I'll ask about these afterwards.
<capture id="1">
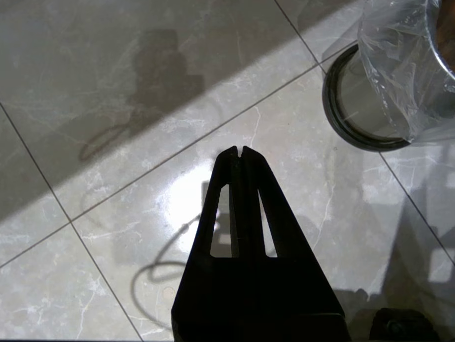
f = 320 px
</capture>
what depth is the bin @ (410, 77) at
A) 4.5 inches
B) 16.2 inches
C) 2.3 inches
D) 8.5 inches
B
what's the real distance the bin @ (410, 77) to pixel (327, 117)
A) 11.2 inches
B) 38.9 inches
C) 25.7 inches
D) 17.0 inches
A
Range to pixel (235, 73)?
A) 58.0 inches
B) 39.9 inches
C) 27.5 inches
C
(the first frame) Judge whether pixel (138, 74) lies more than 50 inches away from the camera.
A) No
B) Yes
A
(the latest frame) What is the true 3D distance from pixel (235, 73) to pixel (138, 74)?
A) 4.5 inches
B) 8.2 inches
B
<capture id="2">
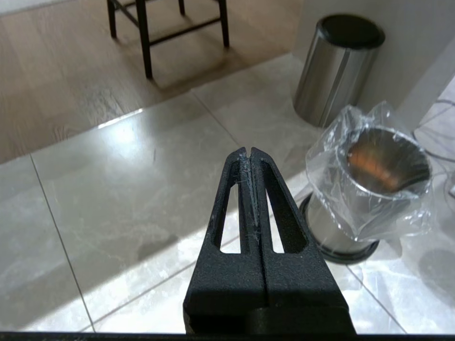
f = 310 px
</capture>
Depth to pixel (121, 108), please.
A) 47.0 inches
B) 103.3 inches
A
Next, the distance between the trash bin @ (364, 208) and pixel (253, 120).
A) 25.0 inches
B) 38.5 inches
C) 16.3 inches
A
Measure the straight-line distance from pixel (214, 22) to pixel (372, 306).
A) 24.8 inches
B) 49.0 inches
B
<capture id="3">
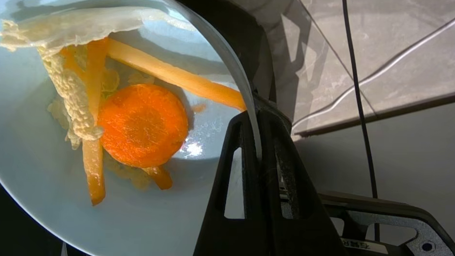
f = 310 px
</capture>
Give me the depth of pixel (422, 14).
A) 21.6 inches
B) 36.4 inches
A
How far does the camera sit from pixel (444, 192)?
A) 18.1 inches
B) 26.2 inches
B
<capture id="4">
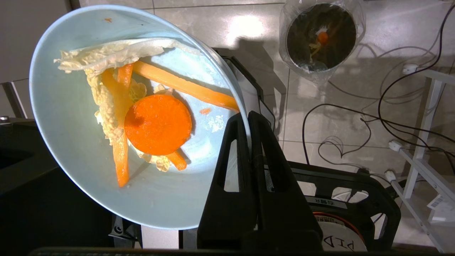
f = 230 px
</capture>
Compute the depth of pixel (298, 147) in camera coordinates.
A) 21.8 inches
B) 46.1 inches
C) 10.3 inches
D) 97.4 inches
B
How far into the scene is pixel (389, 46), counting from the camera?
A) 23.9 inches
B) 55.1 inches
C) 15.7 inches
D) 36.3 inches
D
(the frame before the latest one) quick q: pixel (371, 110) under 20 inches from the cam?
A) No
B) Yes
A
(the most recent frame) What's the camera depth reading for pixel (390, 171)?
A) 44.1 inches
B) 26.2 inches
A
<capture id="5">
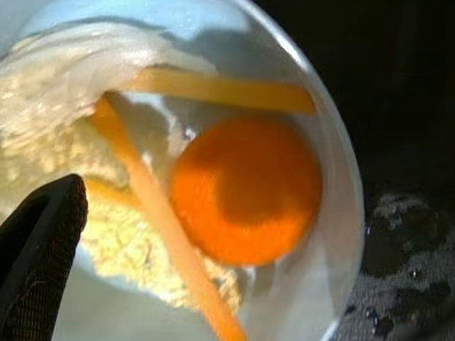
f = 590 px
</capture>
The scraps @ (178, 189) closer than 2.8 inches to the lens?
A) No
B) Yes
A
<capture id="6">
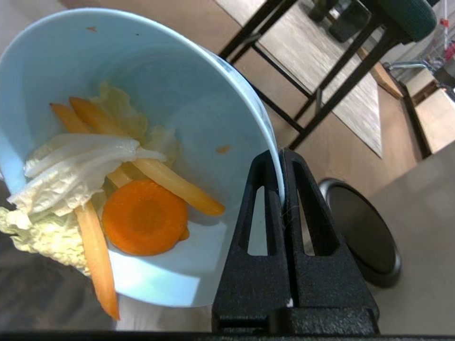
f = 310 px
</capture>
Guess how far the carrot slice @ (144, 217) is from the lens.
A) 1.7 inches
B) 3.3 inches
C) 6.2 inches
C
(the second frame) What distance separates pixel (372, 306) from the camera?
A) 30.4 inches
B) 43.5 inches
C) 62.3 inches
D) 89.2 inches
A
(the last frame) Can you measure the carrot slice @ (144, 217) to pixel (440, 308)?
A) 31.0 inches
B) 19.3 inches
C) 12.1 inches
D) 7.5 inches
B
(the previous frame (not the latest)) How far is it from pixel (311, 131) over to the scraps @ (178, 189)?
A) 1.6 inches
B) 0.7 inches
A
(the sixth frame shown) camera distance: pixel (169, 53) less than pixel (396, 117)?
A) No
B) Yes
B
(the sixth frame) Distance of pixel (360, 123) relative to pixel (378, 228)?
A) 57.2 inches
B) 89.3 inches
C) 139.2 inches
A
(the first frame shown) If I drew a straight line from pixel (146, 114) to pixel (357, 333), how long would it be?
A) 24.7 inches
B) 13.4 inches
A
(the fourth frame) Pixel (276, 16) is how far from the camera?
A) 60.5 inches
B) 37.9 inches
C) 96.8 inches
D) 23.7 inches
B
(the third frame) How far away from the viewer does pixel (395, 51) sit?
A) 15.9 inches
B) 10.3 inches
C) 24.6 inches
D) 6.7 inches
C
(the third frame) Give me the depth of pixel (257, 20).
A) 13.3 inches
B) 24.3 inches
B
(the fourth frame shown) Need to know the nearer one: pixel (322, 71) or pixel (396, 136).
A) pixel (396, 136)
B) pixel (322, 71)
B
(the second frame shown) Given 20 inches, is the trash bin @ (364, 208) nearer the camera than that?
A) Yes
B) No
B
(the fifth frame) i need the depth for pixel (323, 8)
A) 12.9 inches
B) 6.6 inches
B
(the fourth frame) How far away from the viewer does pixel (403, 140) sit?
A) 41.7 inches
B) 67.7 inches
A
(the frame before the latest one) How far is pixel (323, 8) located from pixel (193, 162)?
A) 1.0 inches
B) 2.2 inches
B
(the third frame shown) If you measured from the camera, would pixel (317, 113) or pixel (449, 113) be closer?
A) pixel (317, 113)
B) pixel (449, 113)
B
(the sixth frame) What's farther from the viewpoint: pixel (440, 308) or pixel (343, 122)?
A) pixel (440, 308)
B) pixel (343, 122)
B
